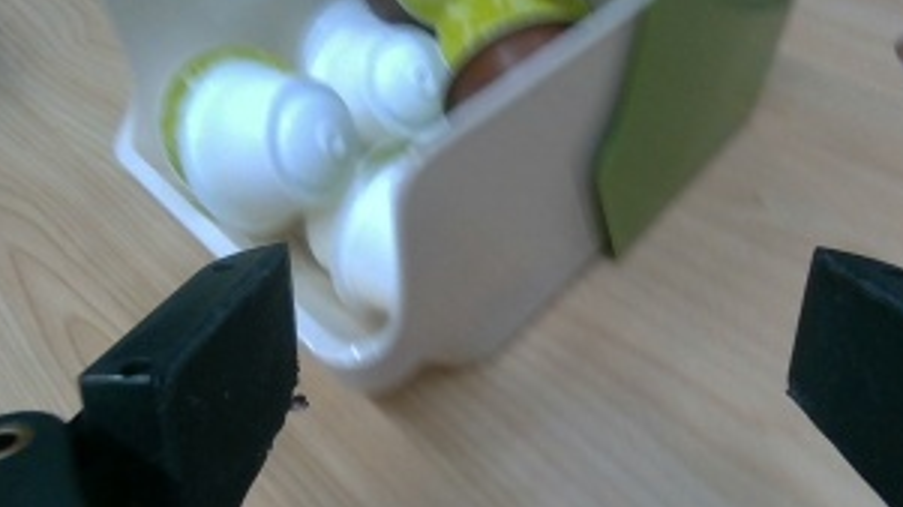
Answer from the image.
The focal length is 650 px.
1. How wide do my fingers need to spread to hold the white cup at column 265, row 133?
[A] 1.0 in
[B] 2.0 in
[B]
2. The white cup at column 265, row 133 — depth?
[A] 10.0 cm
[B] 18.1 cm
[B]
